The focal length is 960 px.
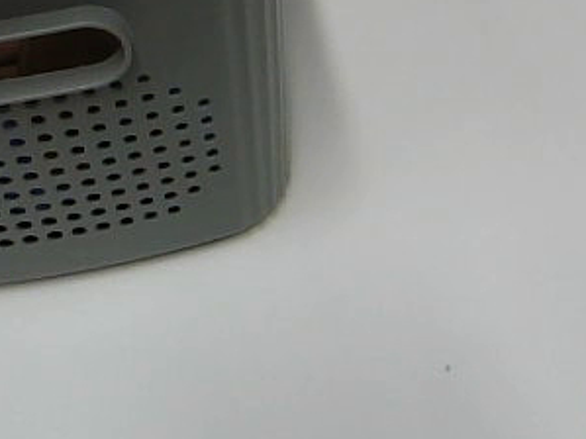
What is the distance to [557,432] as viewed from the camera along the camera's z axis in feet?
1.284

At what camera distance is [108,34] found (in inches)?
13.63

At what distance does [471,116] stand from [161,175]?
0.182m

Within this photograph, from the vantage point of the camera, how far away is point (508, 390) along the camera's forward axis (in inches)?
15.87

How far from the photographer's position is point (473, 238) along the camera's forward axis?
1.485 ft

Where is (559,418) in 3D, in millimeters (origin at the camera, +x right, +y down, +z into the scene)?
(107, 79, 395)

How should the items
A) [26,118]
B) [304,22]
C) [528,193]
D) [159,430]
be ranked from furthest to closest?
[304,22] → [528,193] → [159,430] → [26,118]

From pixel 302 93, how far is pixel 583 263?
6.77 inches

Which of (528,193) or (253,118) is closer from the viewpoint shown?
(253,118)

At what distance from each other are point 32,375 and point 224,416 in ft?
0.282

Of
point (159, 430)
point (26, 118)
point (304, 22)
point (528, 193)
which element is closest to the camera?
point (26, 118)

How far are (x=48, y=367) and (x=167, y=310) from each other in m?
0.056

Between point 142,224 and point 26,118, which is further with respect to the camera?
point 142,224

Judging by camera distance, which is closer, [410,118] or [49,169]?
[49,169]

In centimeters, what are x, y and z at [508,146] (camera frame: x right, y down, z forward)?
(10.9, -3.7, 48.7)

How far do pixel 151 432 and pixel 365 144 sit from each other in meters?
0.182

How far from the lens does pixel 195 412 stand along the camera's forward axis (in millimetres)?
404

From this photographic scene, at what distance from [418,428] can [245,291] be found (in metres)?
0.099

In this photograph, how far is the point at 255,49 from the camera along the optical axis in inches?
14.33

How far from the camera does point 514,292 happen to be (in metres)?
0.432

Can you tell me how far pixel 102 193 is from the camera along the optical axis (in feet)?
1.309

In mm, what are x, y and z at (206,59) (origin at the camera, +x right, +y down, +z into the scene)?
(-32, -59, 354)

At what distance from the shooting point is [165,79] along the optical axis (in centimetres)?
35.5
